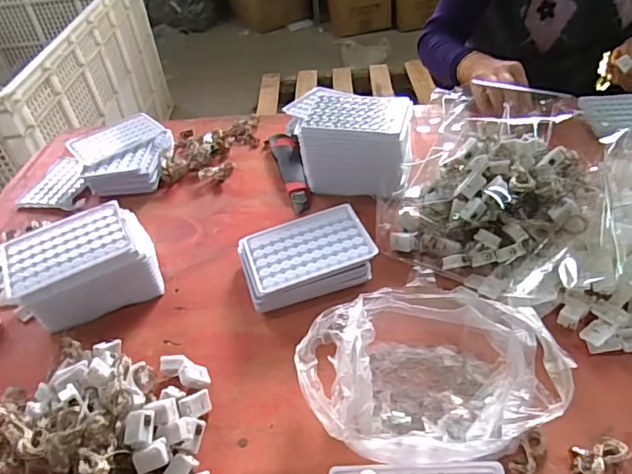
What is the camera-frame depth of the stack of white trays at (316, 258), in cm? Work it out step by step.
Opposite edges: (245, 279), (372, 239)
Actual size across the line of sight: about 14.8 cm
Size in pixels = sqrt((372 - 245)^2 + (279 - 239)^2) = 133 px
Focal length: about 510 px
Distance = focal length * actual size / size in pixels = 510 * 14.8 / 133 = 56.8 cm
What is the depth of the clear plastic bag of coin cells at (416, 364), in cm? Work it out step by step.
Opposite edges: (295, 366), (575, 366)
Actual size across the line of sight: about 24.1 cm
Size in pixels = 575 - 295 = 280 px
Distance = focal length * actual size / size in pixels = 510 * 24.1 / 280 = 43.9 cm
